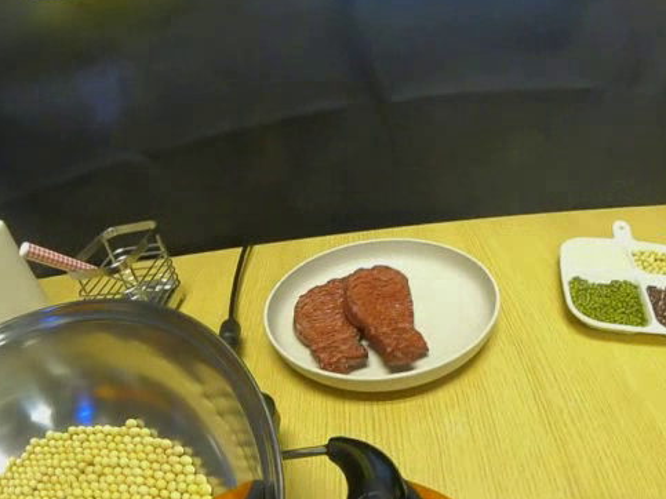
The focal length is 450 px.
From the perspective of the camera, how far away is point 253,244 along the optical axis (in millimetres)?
618

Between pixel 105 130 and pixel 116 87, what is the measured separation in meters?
0.072

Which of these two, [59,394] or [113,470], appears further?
[59,394]

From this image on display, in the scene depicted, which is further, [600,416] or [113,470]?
[600,416]

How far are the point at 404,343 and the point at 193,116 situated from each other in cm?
41.4

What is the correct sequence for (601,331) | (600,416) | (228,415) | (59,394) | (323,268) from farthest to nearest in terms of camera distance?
(323,268) → (601,331) → (600,416) → (59,394) → (228,415)

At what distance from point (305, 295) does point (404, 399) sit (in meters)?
0.144

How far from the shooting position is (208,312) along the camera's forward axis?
17.11 inches

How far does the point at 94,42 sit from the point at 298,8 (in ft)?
0.876

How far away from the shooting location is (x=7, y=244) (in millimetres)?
364

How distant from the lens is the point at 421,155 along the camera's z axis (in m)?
0.545

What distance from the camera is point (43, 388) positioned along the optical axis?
0.217 metres

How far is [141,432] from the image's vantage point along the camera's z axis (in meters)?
0.205

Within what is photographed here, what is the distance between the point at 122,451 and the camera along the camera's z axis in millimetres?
194

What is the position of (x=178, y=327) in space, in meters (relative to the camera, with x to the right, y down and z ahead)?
(-0.072, 0.040, 0.195)

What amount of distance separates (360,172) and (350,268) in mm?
172

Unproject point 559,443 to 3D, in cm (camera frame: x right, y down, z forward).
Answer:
(15.3, 14.2, 24.1)

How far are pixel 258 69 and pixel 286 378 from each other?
0.404 m

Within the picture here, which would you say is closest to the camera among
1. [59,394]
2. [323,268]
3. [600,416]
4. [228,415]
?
[228,415]

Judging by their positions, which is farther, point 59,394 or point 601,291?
point 601,291

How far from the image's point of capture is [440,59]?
1.584ft

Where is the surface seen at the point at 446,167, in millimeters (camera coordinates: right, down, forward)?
(144, -122, 550)

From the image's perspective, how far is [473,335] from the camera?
1.131 feet
